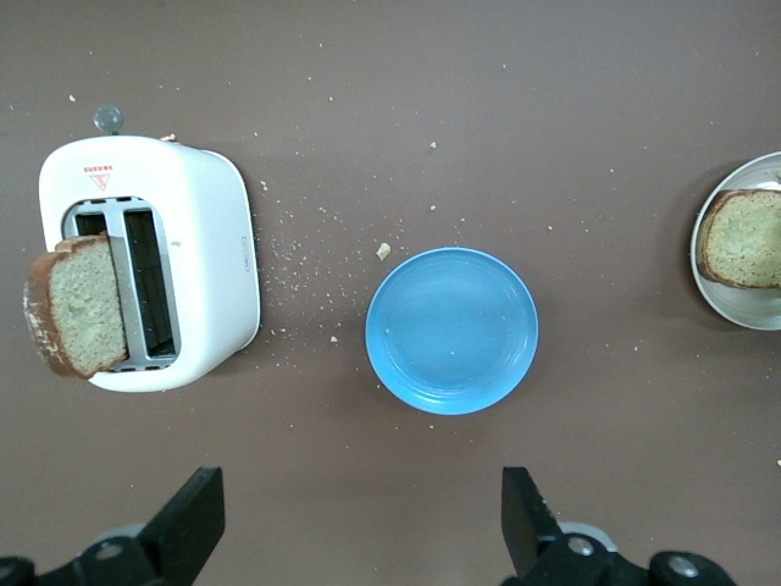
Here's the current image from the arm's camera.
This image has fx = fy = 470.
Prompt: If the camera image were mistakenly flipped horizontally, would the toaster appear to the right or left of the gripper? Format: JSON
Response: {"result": "right"}

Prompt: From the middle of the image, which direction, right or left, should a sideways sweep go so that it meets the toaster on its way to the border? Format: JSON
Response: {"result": "left"}

